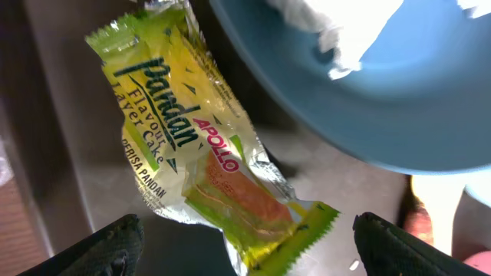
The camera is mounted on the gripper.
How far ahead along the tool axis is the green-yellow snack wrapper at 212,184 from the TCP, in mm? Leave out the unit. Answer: 19
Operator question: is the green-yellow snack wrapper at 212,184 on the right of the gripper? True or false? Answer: False
